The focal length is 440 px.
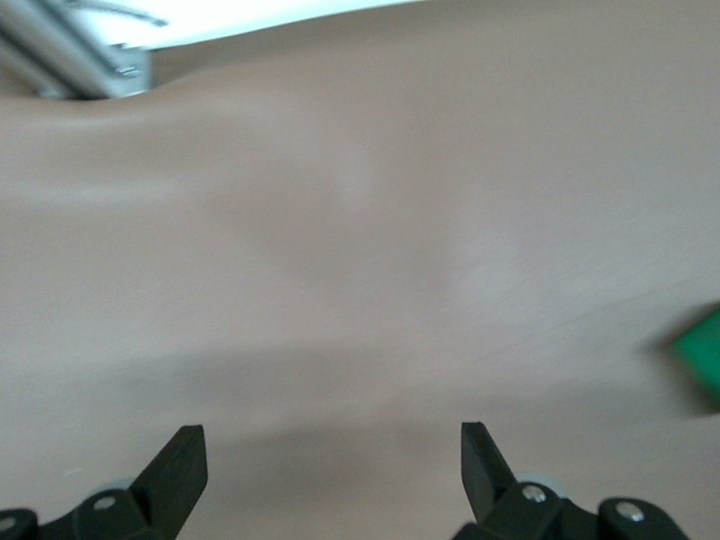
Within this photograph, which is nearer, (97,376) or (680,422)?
(680,422)

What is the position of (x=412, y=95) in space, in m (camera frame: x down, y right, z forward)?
(-0.121, 0.034, 0.297)

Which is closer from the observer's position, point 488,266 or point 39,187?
point 488,266

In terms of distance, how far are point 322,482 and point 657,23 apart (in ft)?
1.222

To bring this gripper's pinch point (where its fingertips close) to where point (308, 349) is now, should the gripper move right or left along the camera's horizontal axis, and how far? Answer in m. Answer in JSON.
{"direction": "left", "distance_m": 0.023}

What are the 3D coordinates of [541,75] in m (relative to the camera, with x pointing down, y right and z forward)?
(-0.132, 0.121, 0.292)

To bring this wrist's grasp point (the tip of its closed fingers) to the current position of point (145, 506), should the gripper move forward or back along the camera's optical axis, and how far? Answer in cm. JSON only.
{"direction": "back", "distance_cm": 5.2}

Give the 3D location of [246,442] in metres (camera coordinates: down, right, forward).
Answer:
(0.107, -0.072, 0.271)

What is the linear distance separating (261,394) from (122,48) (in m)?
0.240

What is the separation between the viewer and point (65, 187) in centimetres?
30.5

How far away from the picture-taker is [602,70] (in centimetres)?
28.9

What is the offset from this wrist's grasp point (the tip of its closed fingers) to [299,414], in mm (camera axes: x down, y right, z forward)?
(29, -28, 108)

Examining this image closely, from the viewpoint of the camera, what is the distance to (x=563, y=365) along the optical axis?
26.4cm

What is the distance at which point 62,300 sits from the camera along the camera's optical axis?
0.293 metres

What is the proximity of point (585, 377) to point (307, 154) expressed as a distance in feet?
0.746

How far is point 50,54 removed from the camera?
0.854 feet

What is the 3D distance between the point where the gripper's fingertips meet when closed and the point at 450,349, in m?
0.126

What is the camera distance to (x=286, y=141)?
30.0 cm

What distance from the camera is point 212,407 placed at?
0.905 feet

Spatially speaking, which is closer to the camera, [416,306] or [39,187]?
[416,306]

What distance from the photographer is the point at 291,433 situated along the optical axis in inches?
10.63

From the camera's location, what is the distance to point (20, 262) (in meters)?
0.299

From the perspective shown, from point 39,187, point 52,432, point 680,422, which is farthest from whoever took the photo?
point 39,187

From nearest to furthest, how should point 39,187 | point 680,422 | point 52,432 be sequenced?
point 680,422 → point 52,432 → point 39,187

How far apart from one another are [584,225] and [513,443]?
143mm

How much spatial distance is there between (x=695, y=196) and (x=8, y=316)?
1.506ft

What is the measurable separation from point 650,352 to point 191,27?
0.351m
